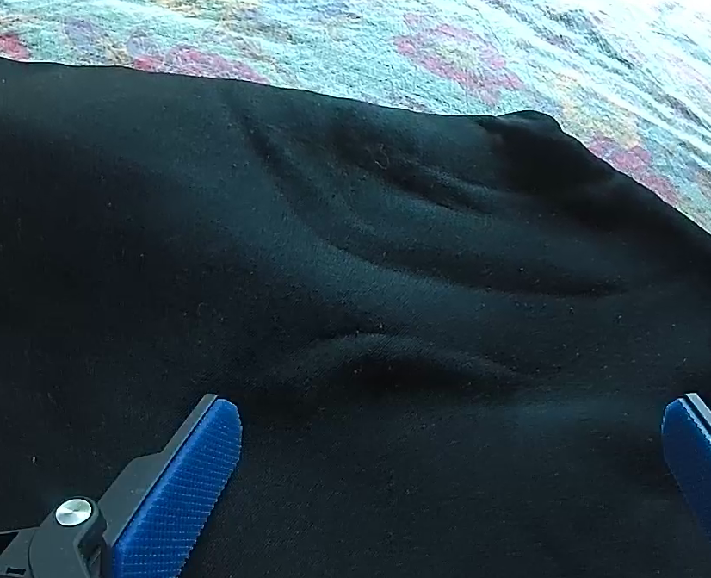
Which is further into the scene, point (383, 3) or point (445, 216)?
point (383, 3)
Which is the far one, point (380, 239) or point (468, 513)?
point (380, 239)
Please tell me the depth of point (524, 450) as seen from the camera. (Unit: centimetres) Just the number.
14.2
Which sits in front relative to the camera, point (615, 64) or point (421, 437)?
point (421, 437)
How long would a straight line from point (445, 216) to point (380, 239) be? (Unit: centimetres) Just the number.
2.9
